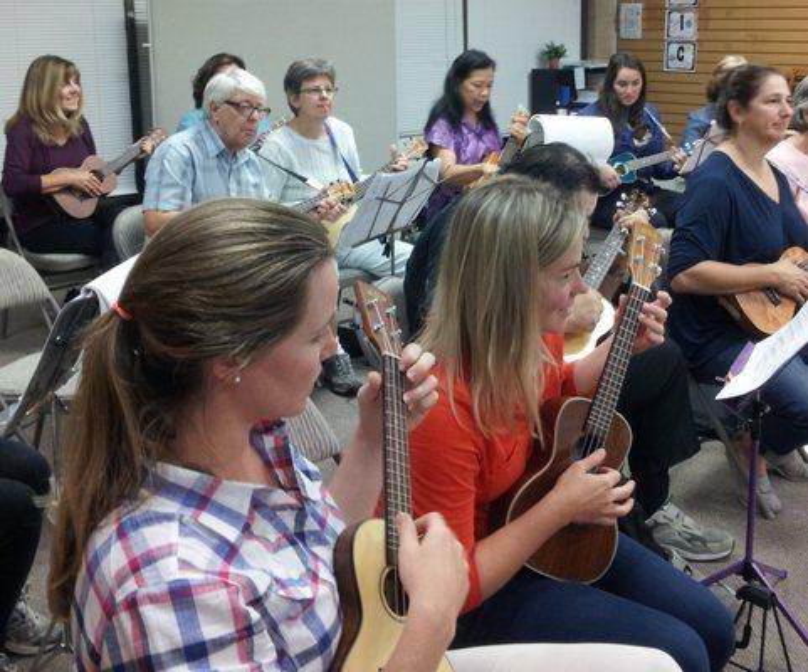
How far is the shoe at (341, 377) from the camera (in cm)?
414.1
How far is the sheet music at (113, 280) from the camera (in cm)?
208.4
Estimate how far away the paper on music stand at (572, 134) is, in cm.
426.6
